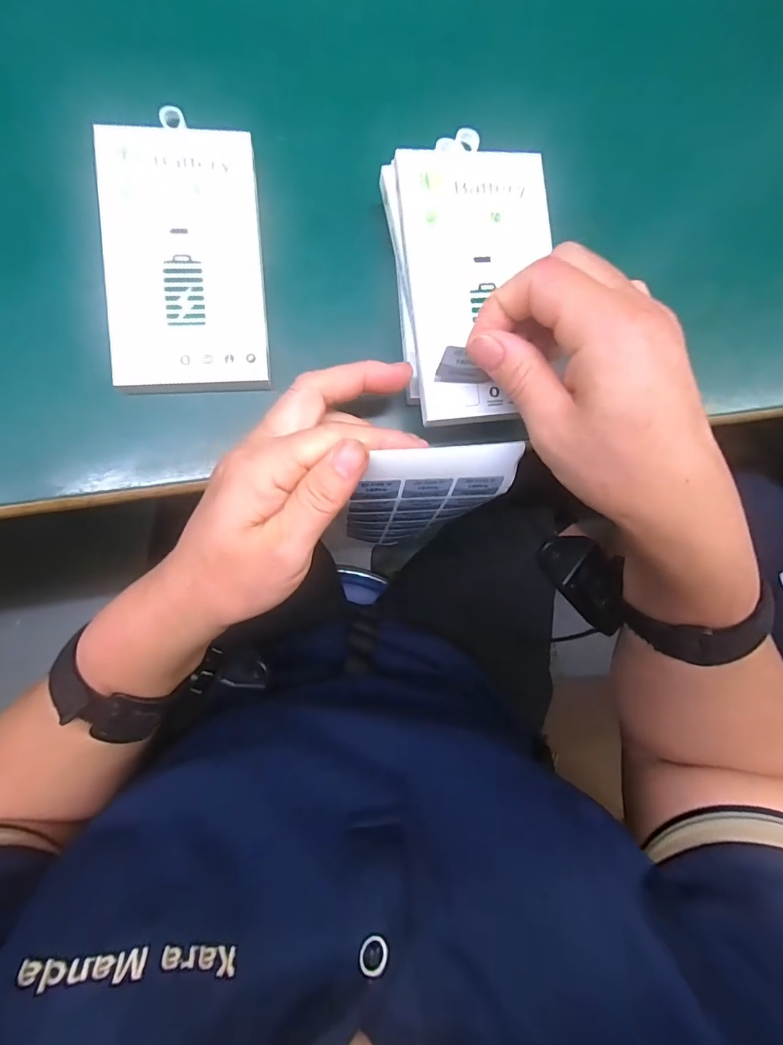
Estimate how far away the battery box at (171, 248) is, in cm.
24.1
